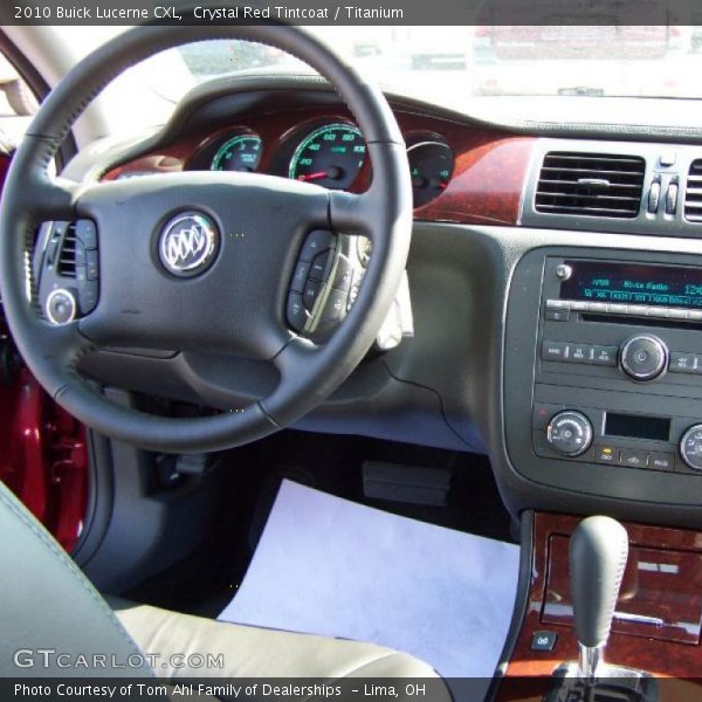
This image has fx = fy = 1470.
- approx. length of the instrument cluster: 0.3 metres
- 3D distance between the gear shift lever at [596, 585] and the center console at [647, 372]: 0.2 metres
